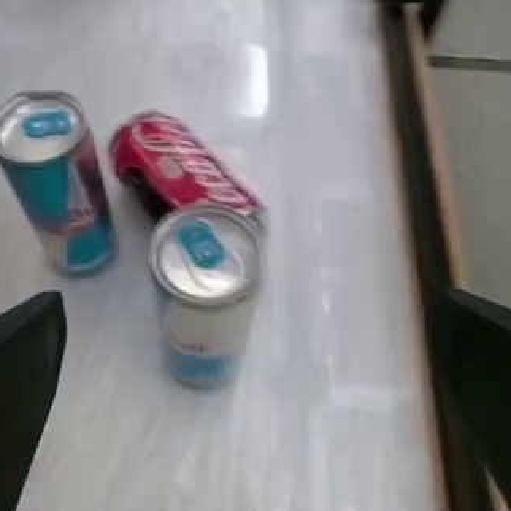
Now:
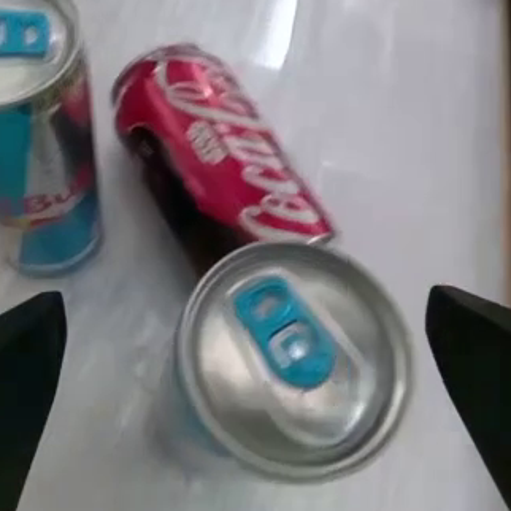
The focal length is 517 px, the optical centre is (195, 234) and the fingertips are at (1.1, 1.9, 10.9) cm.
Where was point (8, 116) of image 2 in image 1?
[54, 164]
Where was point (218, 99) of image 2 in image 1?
[174, 140]
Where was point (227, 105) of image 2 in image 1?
[181, 143]
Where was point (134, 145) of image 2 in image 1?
[127, 178]
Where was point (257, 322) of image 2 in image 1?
[189, 243]
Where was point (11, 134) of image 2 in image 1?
[56, 174]
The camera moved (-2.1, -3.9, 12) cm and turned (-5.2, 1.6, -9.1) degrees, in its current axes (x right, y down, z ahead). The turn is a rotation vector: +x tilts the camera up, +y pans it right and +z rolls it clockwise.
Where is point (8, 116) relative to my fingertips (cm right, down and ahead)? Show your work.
Match in image 1: (54, 164)
Lens distortion: small
Without the rotation = (54, 164) rotated by (5.2, -1.6, 9.1) degrees = (53, 92)
Parallax in x = 53 − 8 = 45 px
Pixels from centre = 53 − 195 = -142 px
Depth = (focal length × move right − pixels from centre × move ahead) / parallax = (517 × (-2.1) − (-142) × 12) / 45 = (-1085.7 − (-1704)) / 45 = 618.3 / 45 = 13.7 cm
Right of the camera = (x − centre x) × depth / focal length = (8 − 195) × 13.7 / 517 = -5.0 cm
Down from the camera = (y − centre y) × depth / focal length = (116 − 234) × 13.7 / 517 = -3.1 cm
Offset = (right, down, depth) − fingertips = (-5.0, -3.1, 13.7) − (1.1, 1.9, 10.9) = (-6.1, -5.0, 2.8) cm
Is that point where the fingertips would close? no
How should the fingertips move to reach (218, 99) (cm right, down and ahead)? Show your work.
Match in image 1: (174, 140)
Lens distortion: small
Without the rotation = (174, 140) rotated by (5.2, -1.6, 9.1) degrees = (178, 87)
Parallax in x = 178 − 218 = -40 px
Pixels from centre = 178 − 195 = -17 px
Depth = (focal length × move right − pixels from centre × move ahead) / parallax = (517 × (-2.1) − (-17) × 12) / (-40) = (-1085.7 − (-204)) / (-40) = -881.7 / (-40) = 22.0 cm
Right of the camera = (x − centre x) × depth / focal length = (218 − 195) × 22.0 / 517 = 1.0 cm
Down from the camera = (y − centre y) × depth / focal length = (99 − 234) × 22.0 / 517 = -5.7 cm
Offset = (right, down, depth) − fingertips = (1.0, -5.7, 22.0) − (1.1, 1.9, 10.9) = (-0.1, -7.6, 11.1) cm
Is that point where the fingertips would close? no
